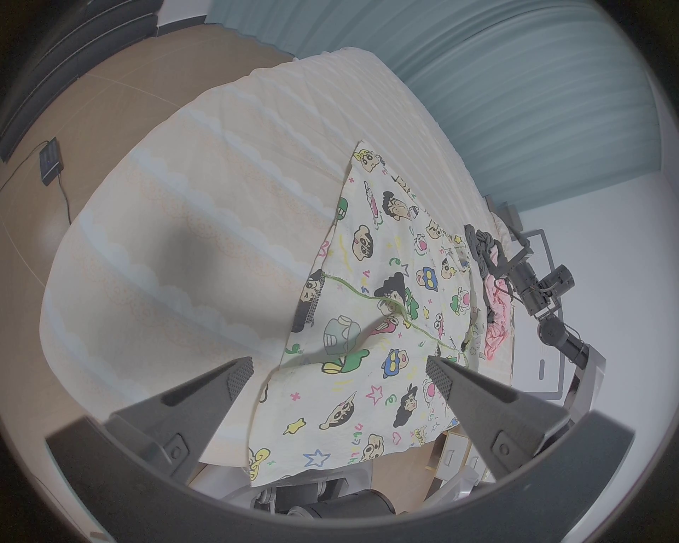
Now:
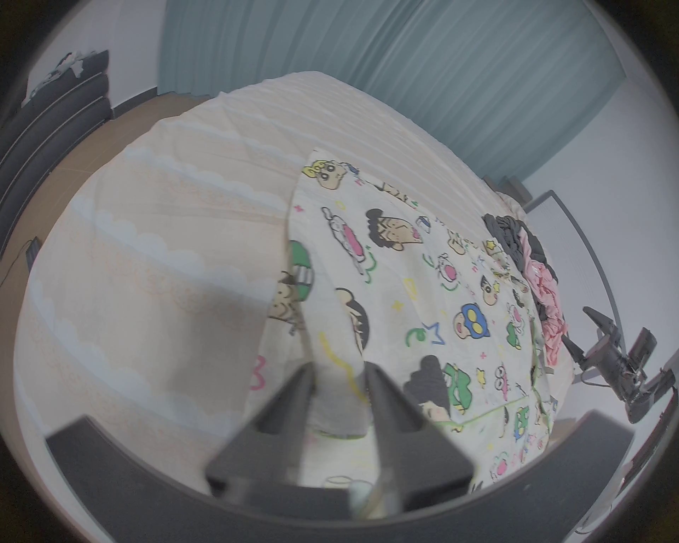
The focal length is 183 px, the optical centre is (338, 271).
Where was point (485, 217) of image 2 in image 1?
[466, 226]
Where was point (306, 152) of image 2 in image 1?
[357, 141]
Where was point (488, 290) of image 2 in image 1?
[446, 268]
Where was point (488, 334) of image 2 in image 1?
[436, 290]
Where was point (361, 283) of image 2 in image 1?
[373, 228]
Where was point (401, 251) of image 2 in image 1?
[398, 220]
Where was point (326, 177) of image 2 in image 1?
[365, 163]
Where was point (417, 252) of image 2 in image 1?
[407, 224]
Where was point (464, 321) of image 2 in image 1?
[422, 276]
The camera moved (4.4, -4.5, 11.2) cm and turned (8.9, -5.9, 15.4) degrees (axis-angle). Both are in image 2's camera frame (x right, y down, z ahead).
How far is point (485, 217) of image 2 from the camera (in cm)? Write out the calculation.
In image 1: (466, 226)
Lens distortion: too large to triangulate
Depth by eye ≈ 41.8 cm
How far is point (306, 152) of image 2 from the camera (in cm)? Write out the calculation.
In image 1: (357, 141)
Lens distortion: too large to triangulate
Depth by eye ≈ 19.3 cm
